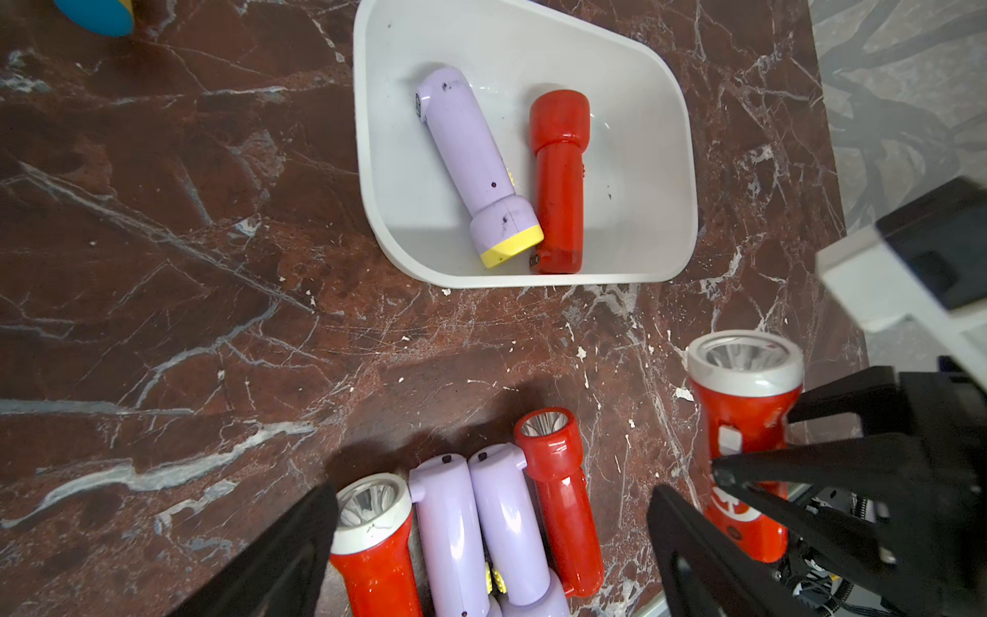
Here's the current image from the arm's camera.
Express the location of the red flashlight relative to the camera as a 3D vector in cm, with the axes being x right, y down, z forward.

(12.5, 5.3, 17.0)

